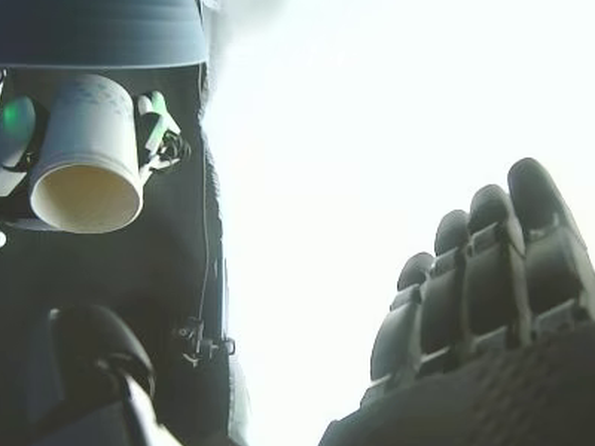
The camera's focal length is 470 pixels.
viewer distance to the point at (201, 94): 56.3 cm
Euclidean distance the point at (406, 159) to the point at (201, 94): 27.7 cm
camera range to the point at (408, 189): 40.2 cm
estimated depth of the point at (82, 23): 20.9 cm
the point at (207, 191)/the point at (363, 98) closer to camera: the point at (363, 98)
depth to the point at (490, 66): 31.1 cm
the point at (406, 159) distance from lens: 39.2 cm
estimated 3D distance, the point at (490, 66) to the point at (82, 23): 24.4 cm
